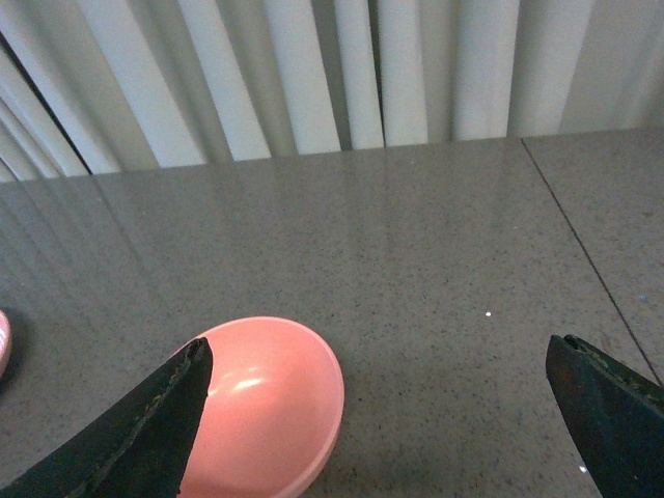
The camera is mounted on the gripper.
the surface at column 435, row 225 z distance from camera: 45cm
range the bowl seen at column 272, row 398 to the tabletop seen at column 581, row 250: 31cm
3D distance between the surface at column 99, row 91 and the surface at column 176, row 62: 14cm
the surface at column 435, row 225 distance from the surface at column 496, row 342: 16cm
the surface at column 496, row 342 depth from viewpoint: 33cm
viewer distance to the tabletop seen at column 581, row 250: 39cm
